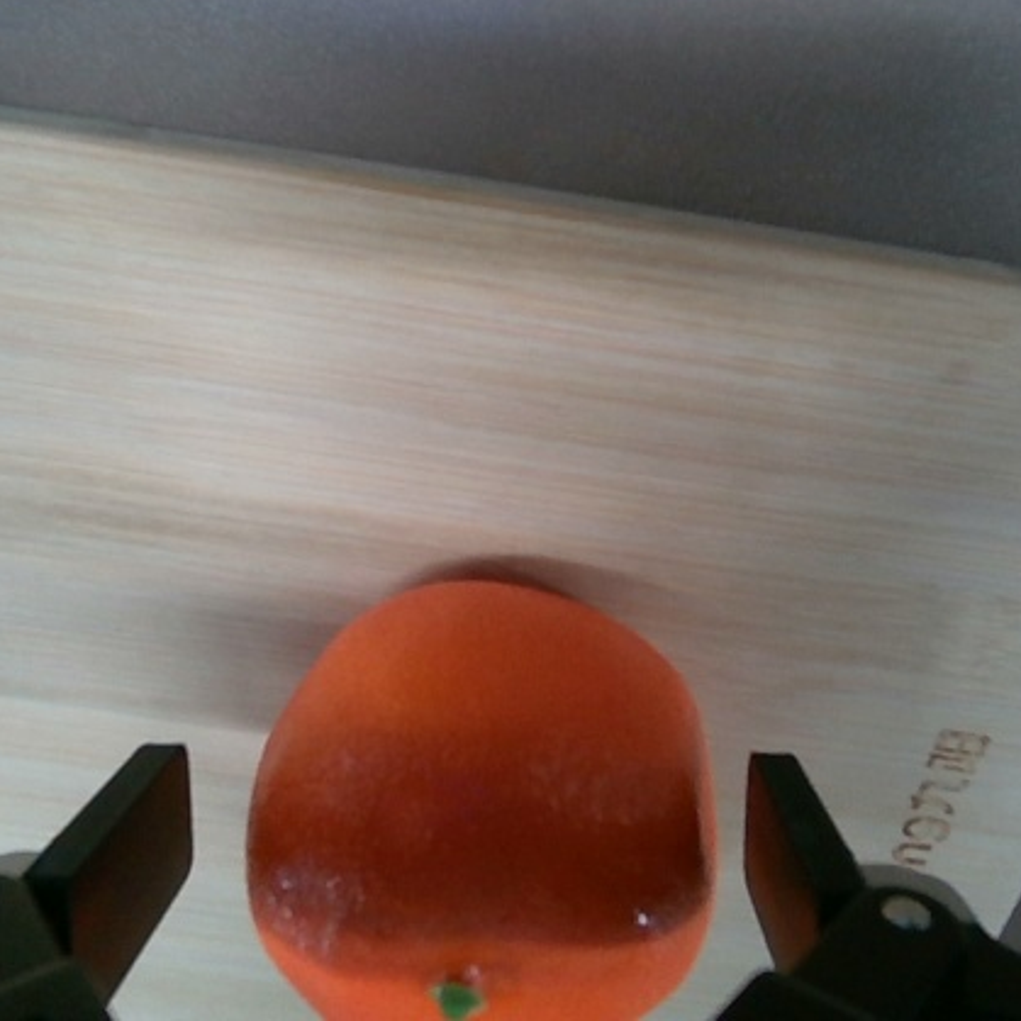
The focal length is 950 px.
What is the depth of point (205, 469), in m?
0.160
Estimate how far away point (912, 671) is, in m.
0.173
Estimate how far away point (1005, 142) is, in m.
0.145
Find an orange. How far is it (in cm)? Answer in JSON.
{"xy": [481, 839], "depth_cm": 12.2}
